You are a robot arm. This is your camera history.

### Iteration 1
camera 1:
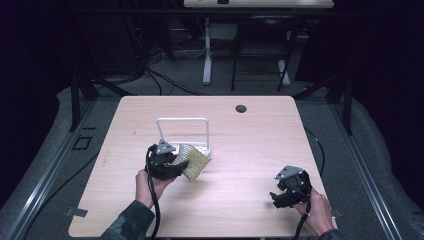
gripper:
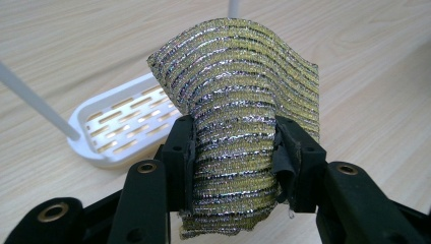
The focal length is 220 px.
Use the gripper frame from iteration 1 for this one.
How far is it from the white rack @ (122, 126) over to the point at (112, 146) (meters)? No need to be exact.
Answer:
about 0.02 metres
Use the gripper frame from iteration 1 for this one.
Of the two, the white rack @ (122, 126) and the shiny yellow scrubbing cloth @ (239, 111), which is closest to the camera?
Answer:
the shiny yellow scrubbing cloth

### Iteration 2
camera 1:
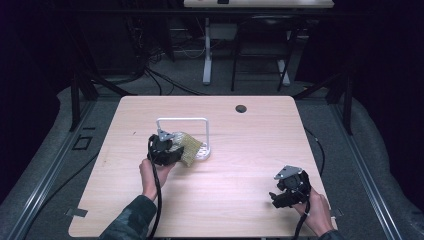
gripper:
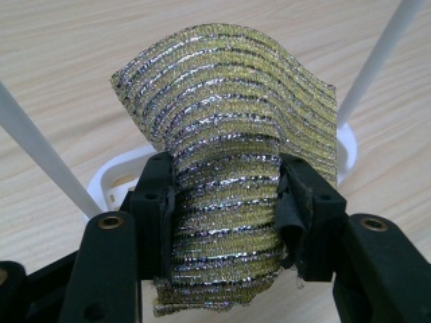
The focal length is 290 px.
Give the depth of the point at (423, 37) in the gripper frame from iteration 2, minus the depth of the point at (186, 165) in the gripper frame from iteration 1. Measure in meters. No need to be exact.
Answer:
0.20 metres
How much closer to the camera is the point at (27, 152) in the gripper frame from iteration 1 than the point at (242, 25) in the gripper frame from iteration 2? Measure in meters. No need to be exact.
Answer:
0.08 metres

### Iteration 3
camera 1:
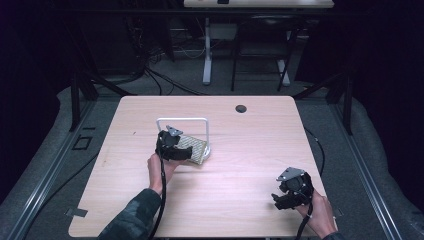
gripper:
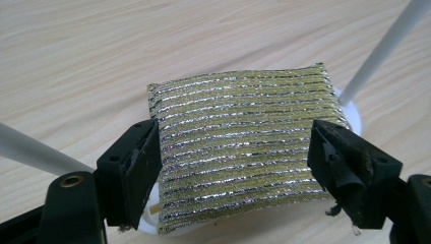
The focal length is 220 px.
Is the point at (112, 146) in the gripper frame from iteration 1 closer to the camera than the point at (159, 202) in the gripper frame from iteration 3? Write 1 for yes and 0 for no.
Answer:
0
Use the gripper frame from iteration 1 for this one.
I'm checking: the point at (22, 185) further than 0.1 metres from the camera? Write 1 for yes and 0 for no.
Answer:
1
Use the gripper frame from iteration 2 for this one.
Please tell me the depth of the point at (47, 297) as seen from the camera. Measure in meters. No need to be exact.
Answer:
about 0.06 metres
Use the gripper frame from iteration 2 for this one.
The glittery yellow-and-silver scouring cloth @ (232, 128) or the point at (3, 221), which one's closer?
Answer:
the glittery yellow-and-silver scouring cloth @ (232, 128)
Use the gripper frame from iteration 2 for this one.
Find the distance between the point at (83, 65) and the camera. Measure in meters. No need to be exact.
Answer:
about 0.25 metres
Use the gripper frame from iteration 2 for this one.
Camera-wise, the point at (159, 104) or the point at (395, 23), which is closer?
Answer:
the point at (159, 104)
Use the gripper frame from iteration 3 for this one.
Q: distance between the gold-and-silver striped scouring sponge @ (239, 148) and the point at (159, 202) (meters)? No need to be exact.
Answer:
about 0.05 metres
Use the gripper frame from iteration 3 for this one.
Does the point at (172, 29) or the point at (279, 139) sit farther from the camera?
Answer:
the point at (172, 29)
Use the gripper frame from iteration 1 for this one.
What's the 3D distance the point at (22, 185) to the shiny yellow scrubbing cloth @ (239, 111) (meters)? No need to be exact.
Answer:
about 0.21 metres
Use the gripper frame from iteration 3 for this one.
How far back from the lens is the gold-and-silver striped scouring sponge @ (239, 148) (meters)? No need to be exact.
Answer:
about 0.13 metres
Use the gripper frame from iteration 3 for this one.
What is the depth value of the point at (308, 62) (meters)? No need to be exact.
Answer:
about 0.21 metres
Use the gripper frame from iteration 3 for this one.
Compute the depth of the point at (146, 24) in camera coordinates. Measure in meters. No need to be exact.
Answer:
about 0.24 metres
